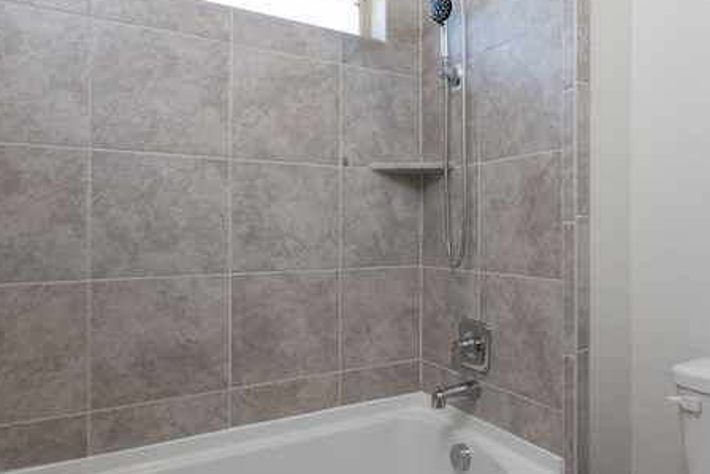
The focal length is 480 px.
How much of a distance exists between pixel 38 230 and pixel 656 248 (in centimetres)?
172

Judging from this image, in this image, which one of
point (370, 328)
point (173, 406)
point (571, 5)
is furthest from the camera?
point (370, 328)

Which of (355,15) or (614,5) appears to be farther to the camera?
(355,15)

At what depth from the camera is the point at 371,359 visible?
184 cm

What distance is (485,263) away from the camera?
160cm

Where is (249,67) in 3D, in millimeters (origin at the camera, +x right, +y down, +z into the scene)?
(-345, -562, 1586)

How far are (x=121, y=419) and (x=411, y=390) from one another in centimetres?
101

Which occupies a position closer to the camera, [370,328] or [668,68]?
[668,68]

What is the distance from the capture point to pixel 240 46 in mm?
1570

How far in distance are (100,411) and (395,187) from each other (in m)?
1.20

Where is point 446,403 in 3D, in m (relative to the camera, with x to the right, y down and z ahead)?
(0.33, 0.59, 1.76)

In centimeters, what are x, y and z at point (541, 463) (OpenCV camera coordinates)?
(54, 65, 141)

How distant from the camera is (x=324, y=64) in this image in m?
1.71

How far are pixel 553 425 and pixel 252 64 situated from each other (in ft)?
4.74

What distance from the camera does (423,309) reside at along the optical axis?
6.30 feet

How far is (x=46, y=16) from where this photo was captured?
133 cm

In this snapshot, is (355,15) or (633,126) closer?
(633,126)

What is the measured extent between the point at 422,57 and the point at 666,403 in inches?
56.2

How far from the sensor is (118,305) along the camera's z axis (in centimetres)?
145

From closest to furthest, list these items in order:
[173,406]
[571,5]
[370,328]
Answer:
[571,5]
[173,406]
[370,328]

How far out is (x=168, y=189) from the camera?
1.50m

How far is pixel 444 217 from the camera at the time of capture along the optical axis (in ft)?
5.82

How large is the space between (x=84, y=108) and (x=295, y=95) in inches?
25.1
